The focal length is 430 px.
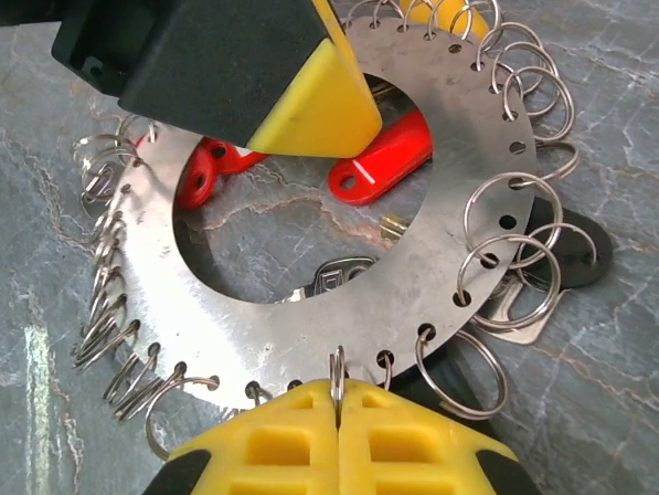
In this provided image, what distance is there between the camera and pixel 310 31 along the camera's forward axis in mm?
99

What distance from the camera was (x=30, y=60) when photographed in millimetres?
259

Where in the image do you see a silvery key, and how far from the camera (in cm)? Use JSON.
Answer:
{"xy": [343, 275], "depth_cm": 12.5}

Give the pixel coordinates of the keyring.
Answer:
(470, 200)

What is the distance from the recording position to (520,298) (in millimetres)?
107

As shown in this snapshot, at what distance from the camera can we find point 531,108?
0.13 meters

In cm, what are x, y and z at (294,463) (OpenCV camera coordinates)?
(-0.6, 3.6, 7.3)

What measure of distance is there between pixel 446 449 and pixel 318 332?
52mm

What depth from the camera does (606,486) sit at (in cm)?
8.5

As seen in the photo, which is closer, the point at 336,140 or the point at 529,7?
the point at 336,140

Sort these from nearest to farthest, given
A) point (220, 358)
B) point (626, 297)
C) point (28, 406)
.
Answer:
point (626, 297)
point (220, 358)
point (28, 406)

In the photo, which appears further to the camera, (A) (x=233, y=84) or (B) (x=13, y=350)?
(B) (x=13, y=350)

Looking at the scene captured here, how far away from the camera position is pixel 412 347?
0.10 m

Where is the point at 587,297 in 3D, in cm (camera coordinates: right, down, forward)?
(6.2, 1.2, 10.2)

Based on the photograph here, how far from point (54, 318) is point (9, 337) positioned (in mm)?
20

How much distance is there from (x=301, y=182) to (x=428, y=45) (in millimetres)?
62

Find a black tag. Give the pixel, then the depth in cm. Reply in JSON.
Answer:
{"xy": [575, 245], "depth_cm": 10.3}

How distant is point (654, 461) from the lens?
8.4 centimetres

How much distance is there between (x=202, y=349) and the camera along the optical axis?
12.2cm

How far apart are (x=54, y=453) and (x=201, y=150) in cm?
10.6
